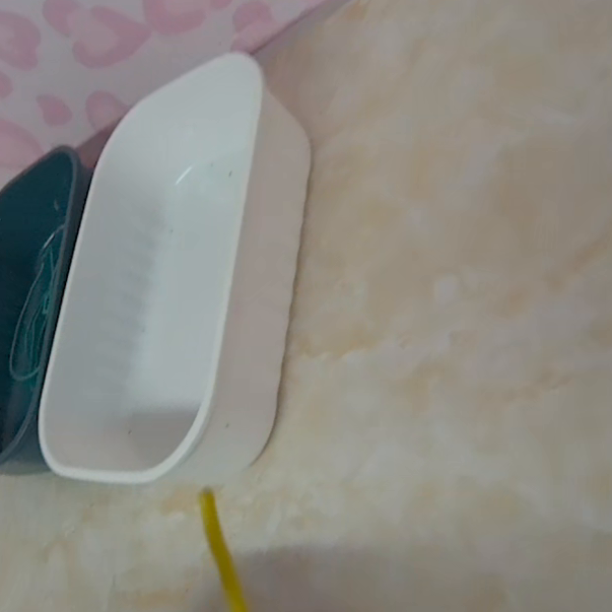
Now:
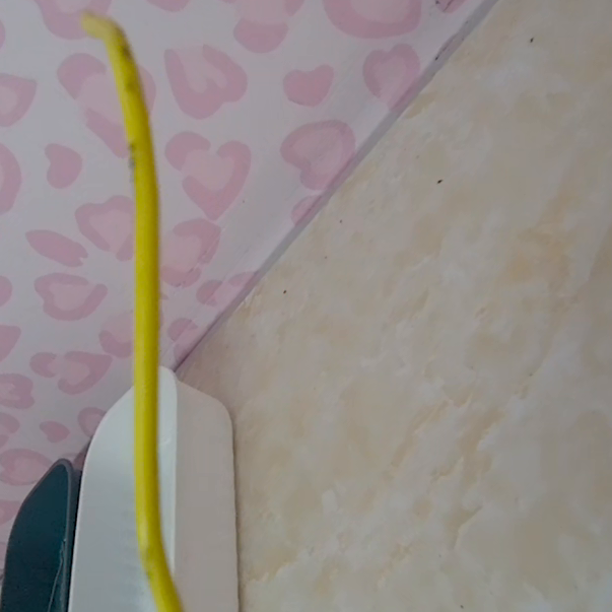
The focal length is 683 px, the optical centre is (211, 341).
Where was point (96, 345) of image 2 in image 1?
[136, 7]
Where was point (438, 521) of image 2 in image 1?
out of view
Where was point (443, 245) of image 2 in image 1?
out of view
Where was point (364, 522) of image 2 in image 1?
[499, 328]
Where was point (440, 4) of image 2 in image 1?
out of view
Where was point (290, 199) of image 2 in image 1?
out of view
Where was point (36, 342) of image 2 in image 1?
out of view
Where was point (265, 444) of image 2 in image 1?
[356, 193]
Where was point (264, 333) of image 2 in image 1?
[385, 46]
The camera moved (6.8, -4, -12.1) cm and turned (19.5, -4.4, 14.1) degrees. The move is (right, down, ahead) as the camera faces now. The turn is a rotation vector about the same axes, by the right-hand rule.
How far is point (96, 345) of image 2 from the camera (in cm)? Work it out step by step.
In image 1: (136, 7)
Lens distortion: small, but non-square pixels can throw off triangulation
Estimated depth ≈ 68.8 cm
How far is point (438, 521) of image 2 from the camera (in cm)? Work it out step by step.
In image 1: out of view, so can't triangulate
Estimated depth ≈ 36.0 cm
